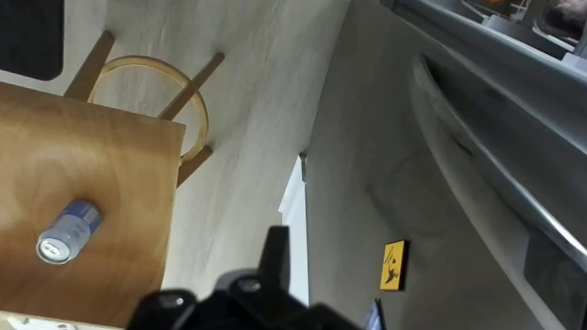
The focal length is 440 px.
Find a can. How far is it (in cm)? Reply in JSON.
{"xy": [69, 233], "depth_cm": 78.4}
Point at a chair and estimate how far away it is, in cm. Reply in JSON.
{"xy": [116, 276], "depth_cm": 94.1}
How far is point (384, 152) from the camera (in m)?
0.624
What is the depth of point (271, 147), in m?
1.542
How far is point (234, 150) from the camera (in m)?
1.541
